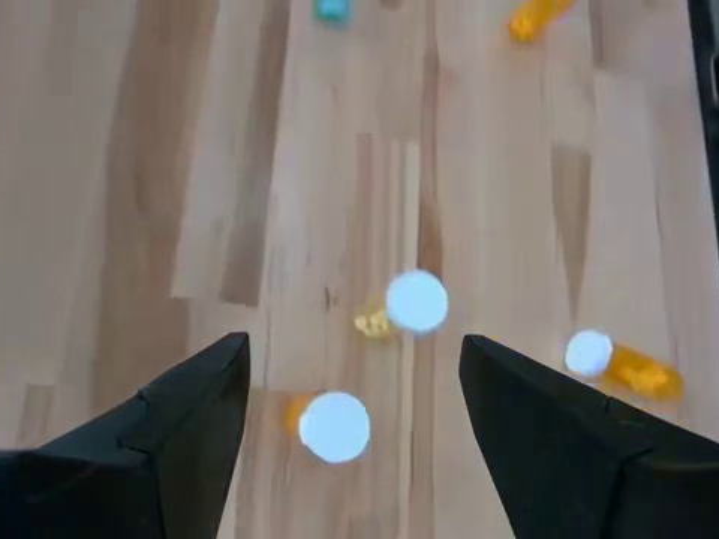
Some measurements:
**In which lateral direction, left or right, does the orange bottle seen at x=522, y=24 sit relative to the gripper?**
Right.

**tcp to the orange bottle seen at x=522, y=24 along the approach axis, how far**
Around 26.5 centimeters.

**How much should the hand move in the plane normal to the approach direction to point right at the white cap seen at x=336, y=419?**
0.4 centimeters left; 6.1 centimeters down.

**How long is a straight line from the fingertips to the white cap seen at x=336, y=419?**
Around 8.5 centimeters.

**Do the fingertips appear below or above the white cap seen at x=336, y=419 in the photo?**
Above.

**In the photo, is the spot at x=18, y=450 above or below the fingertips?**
Below.

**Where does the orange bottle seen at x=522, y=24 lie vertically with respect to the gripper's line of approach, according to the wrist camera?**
10.2 centimeters up.

